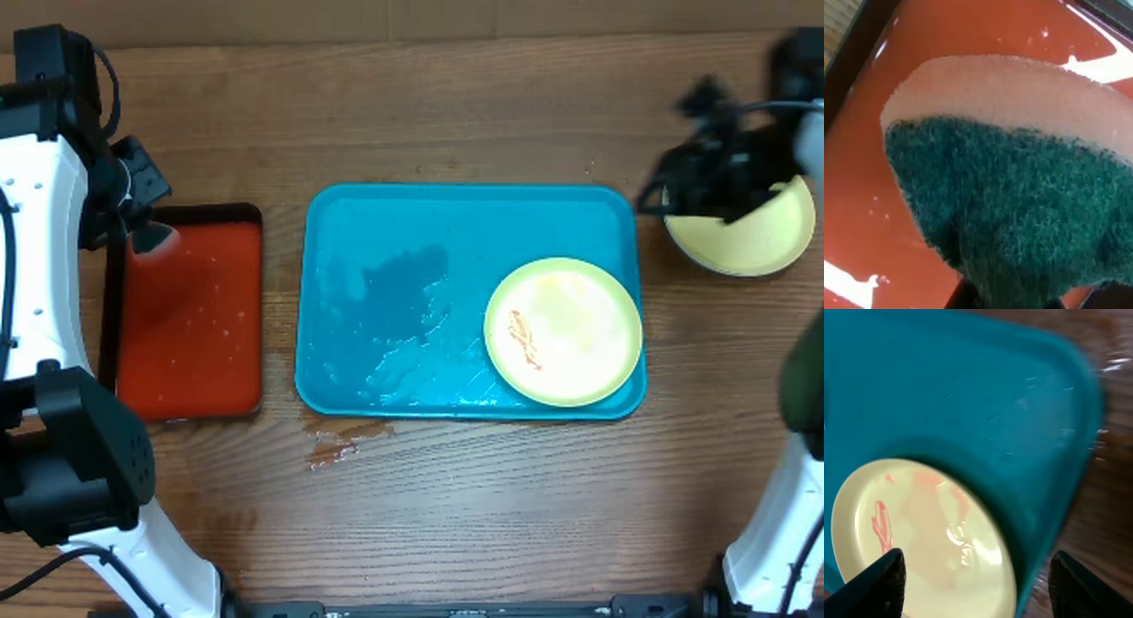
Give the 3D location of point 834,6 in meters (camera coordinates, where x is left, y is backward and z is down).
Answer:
(0.073, -0.240, -0.075)

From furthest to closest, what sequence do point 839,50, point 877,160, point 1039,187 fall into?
point 877,160
point 839,50
point 1039,187

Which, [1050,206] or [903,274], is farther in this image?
[903,274]

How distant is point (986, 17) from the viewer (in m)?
0.236

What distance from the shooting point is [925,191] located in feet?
0.268

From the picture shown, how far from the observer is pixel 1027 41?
239 mm

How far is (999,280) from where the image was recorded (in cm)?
7.7

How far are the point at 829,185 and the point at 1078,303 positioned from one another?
158 mm

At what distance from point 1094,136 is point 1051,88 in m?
0.011

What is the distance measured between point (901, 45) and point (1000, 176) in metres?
0.180

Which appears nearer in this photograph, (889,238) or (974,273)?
(974,273)

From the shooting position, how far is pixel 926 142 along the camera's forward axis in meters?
0.079

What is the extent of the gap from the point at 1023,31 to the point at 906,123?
171 millimetres

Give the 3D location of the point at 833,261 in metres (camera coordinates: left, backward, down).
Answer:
(0.081, -0.275, 0.060)

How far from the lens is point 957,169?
7.9 cm

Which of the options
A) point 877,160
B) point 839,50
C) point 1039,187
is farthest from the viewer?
point 877,160

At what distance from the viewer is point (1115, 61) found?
241 millimetres

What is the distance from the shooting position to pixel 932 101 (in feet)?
0.264

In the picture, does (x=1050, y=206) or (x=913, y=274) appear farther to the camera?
(x=913, y=274)

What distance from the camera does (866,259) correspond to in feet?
0.902

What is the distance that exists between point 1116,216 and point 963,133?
0.029 m

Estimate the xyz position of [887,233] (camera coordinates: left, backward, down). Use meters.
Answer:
(0.050, -0.270, 0.044)
